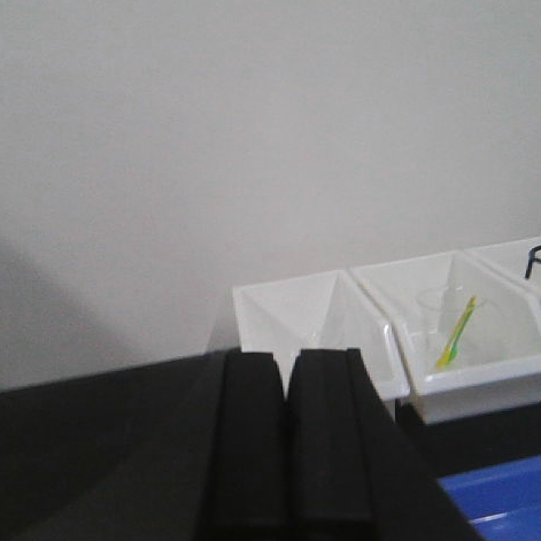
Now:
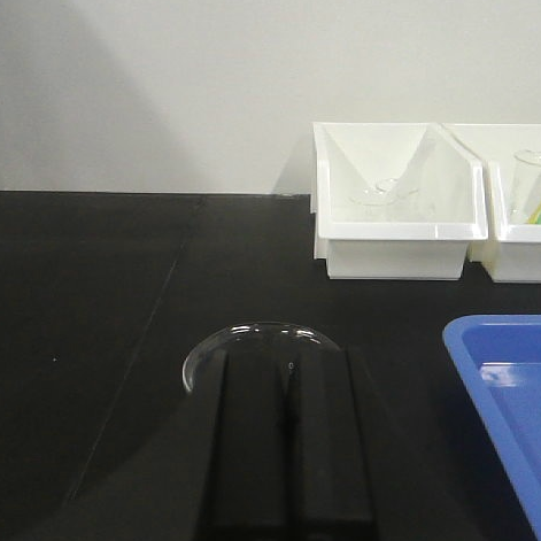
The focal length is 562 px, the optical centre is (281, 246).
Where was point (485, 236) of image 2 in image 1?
[407, 390]
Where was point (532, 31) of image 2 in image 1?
[410, 173]
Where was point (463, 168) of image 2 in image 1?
[374, 324]
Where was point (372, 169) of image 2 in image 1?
[295, 319]
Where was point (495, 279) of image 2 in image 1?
[427, 422]
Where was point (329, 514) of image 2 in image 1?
on the gripper
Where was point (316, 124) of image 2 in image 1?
[235, 290]
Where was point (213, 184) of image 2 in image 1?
[144, 355]
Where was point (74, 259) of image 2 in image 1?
[11, 484]
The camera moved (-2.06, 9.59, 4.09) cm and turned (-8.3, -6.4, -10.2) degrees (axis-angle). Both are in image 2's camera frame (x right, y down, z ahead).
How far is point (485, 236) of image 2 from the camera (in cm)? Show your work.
Same point in image 1: (407, 390)
Lens distortion: small
Corrected for the turn = (407, 390) rotated by (8.3, 6.4, 10.2) degrees = (449, 334)
Parallax in y = 334 - 236 = 98 px
Pixels from centre = 334 - 246 = 88 px
Depth = (focal length × move down - pixels from centre × move ahead) / parallax = (562 × 9.59 - 88 × 4.09) / 98 = (5389.58 - 359.92) / 98 = 5029.66 / 98 = 51.3 cm
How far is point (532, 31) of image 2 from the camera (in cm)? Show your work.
Same point in image 1: (410, 173)
Lens distortion: small
Corrected for the turn = (410, 173) rotated by (8.3, 6.4, 10.2) degrees = (502, 116)
Parallax in y = 116 - 31 = 85 px
Pixels from centre = 116 - 246 = -130 px
Depth = (focal length × move down - pixels from centre × move ahead) / parallax = (562 × 9.59 - (-130) × 4.09) / 85 = (5389.58 - (-531.7)) / 85 = 5921.28 / 85 = 69.7 cm
